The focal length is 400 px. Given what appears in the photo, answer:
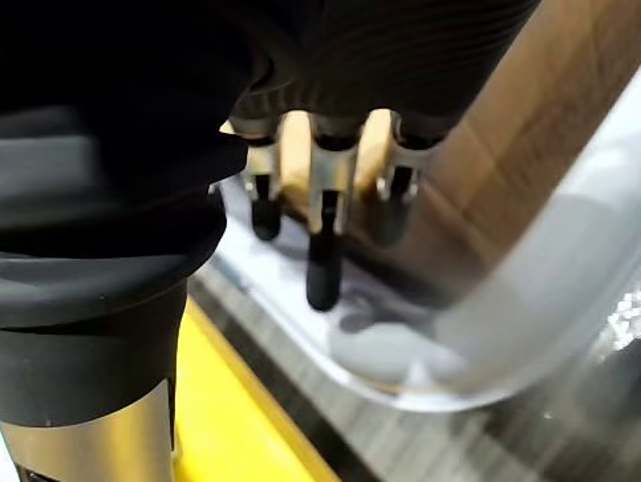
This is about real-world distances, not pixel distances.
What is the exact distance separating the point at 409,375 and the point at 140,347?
0.111 m

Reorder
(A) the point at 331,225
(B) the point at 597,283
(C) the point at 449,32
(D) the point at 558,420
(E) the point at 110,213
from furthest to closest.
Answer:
(D) the point at 558,420 > (A) the point at 331,225 > (B) the point at 597,283 > (C) the point at 449,32 > (E) the point at 110,213

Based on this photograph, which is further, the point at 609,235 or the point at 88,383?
the point at 609,235

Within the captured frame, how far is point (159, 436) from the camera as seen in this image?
72mm

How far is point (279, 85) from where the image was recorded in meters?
0.069

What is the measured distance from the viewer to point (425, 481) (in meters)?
0.541

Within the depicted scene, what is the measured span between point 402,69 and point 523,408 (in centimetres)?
54.8

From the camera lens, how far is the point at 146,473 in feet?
0.234

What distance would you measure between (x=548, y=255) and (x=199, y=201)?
88mm

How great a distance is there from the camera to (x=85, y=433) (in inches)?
2.37

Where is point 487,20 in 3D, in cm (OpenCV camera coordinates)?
(2.6, -3.4, 6.7)

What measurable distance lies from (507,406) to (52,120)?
59.0 cm

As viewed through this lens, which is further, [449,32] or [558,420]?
[558,420]

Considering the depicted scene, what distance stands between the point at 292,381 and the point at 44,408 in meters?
0.663

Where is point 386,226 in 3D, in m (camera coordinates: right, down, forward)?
(0.024, -0.005, 0.148)

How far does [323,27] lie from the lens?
0.064 metres

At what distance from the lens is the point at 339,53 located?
0.070 metres

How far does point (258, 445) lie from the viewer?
47.5cm

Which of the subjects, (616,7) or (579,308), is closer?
(579,308)

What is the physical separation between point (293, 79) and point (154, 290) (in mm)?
43

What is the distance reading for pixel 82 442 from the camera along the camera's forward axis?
6.0 cm

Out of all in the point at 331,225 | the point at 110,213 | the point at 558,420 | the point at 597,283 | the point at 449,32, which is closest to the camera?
the point at 110,213

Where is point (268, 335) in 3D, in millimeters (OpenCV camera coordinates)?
(-95, 176, 732)
